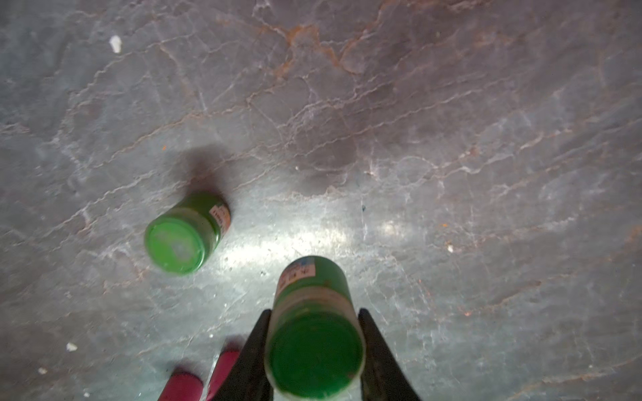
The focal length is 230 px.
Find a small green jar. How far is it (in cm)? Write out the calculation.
Position in the image: (184, 236)
Edges: (171, 208), (207, 258)
Size in pixels = √((207 - 171)² + (258 - 208)²) = 62 px
Physical size ≈ 3.1 cm
Distance from the camera = focal length · physical size / size in pixels = 230 · 3.1 / 62 = 11.5 cm
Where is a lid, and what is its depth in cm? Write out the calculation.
Position in the image: (315, 358)
Edges: (271, 372), (360, 339)
Size in pixels = √((360 - 271)² + (372 - 339)²) = 95 px
Physical size ≈ 3.0 cm
Distance from the camera = focal length · physical size / size in pixels = 230 · 3.0 / 95 = 7.3 cm
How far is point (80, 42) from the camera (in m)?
0.118
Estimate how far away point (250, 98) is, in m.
0.127
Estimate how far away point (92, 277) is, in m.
0.171
